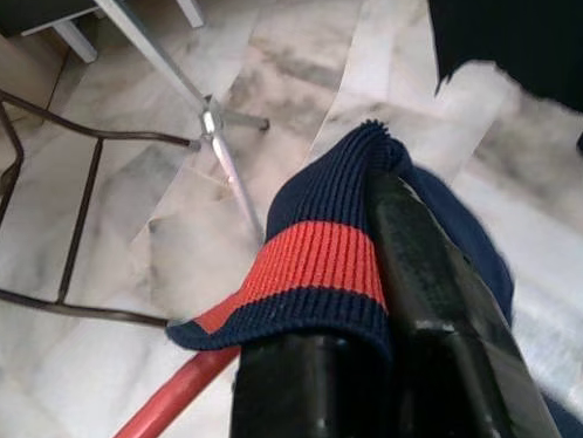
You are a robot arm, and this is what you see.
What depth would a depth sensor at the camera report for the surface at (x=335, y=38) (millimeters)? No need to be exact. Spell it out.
one thousand two hundred millimetres
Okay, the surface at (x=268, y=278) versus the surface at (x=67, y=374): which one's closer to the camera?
the surface at (x=268, y=278)
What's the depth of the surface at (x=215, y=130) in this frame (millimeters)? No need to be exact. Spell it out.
seven hundred eighty-six millimetres
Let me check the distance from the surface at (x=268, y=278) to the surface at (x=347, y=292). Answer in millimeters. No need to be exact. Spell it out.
ten millimetres
